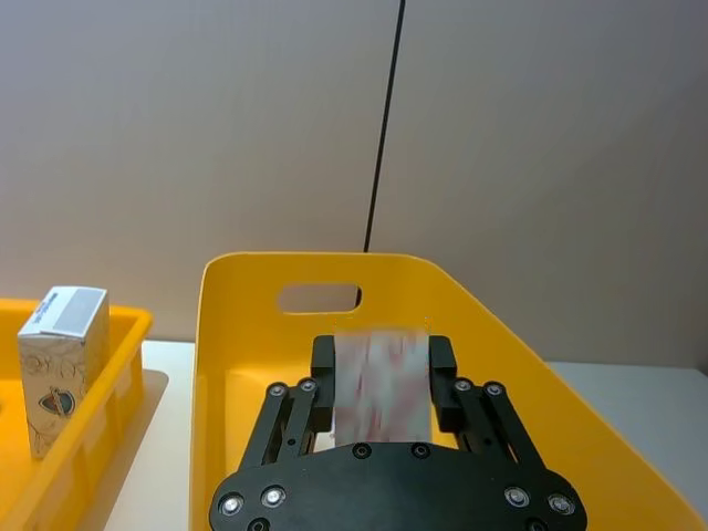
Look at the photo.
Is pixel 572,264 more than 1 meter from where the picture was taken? No
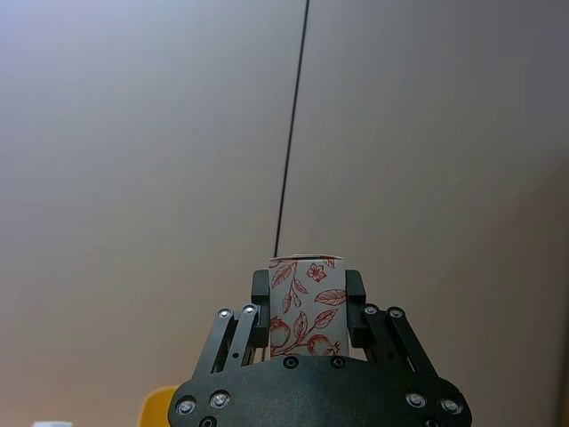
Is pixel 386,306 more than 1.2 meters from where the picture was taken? No
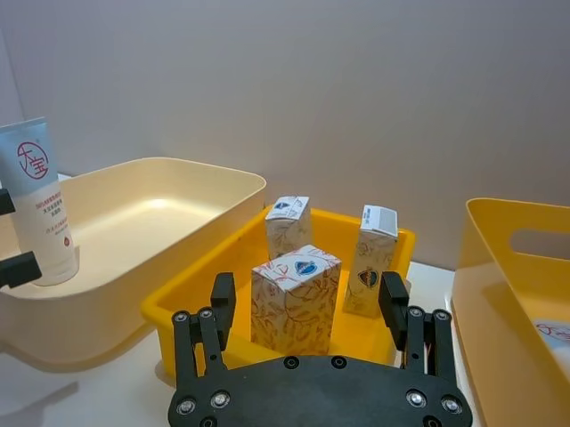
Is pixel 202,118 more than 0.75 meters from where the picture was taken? No
